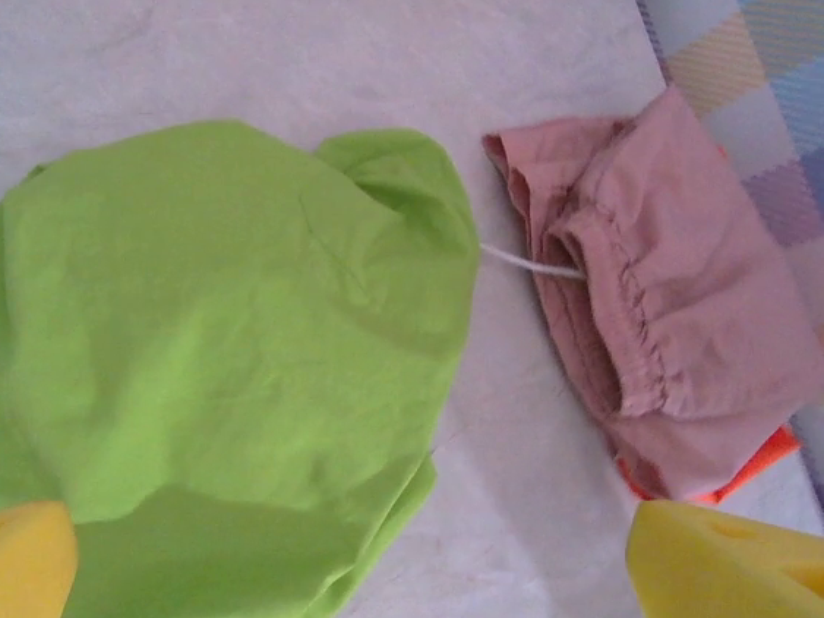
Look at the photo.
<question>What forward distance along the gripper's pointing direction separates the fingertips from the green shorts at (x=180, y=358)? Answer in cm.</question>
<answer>About 17.6 centimetres along the axis.</answer>
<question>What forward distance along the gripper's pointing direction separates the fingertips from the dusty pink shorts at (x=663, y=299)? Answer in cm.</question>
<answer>About 33.8 centimetres along the axis.</answer>
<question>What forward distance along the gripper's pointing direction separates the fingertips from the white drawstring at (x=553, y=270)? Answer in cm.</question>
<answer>About 35.3 centimetres along the axis.</answer>
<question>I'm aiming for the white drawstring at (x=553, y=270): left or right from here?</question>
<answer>From what I can see, right.</answer>
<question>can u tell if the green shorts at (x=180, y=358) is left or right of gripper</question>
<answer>Left!</answer>
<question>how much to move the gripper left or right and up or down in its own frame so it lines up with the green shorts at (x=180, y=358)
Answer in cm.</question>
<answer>The sideways and vertical offset from the gripper's axis to the green shorts at (x=180, y=358) is 8.2 centimetres left and 7.0 centimetres down.</answer>
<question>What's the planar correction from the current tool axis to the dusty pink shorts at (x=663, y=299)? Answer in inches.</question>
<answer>In gripper coordinates, pointing the fingers straight at the dusty pink shorts at (x=663, y=299) calls for a shift of 9.7 inches right and 4.4 inches down.</answer>
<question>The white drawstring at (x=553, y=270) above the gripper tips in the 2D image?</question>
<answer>Yes.</answer>
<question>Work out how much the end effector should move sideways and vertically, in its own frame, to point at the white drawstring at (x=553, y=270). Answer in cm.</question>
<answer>To line the gripper up with the white drawstring at (x=553, y=270) in its own frame, it should move 16.3 centimetres right and 9.4 centimetres down.</answer>
